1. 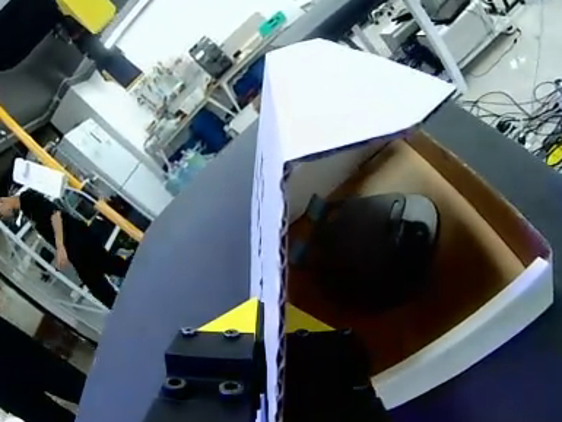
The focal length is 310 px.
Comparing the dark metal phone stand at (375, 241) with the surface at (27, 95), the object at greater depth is the surface at (27, 95).
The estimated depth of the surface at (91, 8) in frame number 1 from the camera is 12.0cm.
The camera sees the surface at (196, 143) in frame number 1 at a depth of 455.2cm.
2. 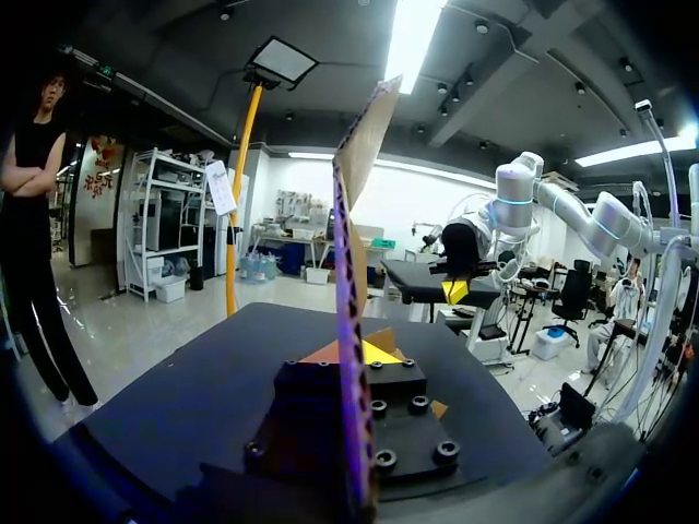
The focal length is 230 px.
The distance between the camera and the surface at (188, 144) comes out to 360.7cm.
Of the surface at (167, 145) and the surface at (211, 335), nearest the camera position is the surface at (211, 335).
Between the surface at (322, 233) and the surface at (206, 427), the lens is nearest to the surface at (206, 427).
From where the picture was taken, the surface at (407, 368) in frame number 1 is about 12.4cm away.
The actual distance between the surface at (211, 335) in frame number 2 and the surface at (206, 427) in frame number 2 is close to 29.1cm.
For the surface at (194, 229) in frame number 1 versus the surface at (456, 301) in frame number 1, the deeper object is the surface at (194, 229) in frame number 1.
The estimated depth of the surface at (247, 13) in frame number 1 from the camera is 393.4cm.
